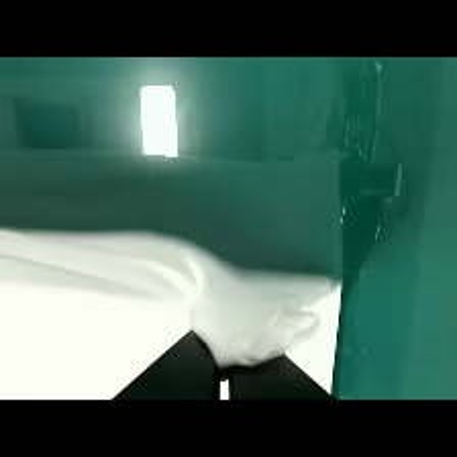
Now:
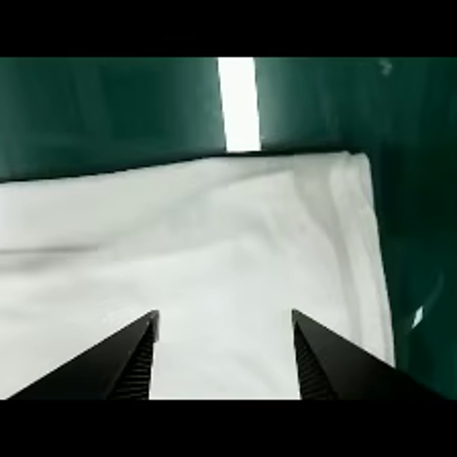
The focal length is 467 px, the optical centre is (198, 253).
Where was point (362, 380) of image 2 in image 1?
on the gripper
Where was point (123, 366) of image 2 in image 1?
on the gripper
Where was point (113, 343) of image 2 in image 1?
on the gripper
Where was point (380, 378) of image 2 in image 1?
on the gripper
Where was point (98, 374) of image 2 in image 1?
on the gripper
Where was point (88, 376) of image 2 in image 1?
on the gripper
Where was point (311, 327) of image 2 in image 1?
on the gripper
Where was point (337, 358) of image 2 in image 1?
on the gripper
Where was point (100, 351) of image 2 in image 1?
on the gripper
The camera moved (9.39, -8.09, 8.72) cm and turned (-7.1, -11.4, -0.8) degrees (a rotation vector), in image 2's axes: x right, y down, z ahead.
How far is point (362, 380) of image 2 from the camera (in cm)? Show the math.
Match in image 1: it moves with the camera, so can't triangulate
Estimated depth ~ 11.2 cm
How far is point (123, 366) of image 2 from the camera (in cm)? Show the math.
Match in image 1: it moves with the camera, so can't triangulate
Estimated depth ~ 13.0 cm
